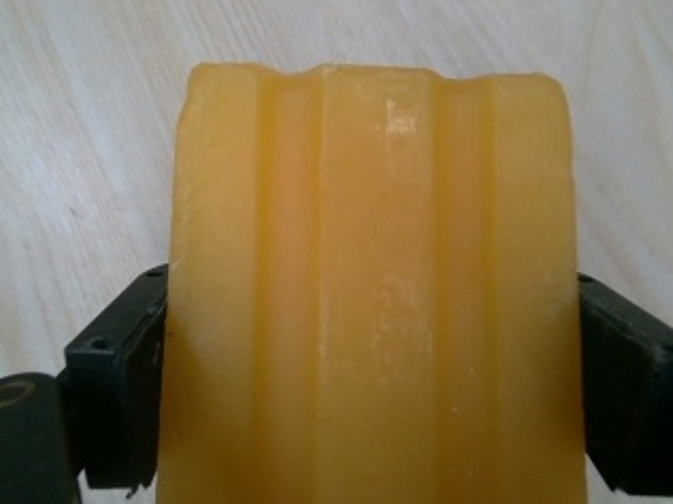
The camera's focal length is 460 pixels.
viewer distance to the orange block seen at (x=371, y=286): 7.3 cm
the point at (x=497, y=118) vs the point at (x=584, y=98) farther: the point at (x=584, y=98)
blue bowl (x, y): not in view
